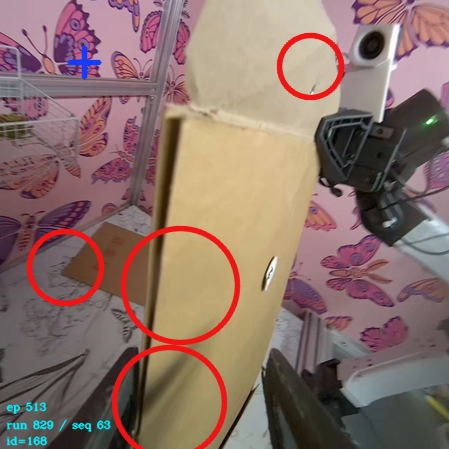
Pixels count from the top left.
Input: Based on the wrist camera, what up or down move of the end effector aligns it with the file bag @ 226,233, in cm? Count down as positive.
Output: -4.5
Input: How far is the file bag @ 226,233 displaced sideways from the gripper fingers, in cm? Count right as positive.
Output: +0.8
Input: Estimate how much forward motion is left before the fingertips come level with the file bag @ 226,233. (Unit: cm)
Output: 1.3
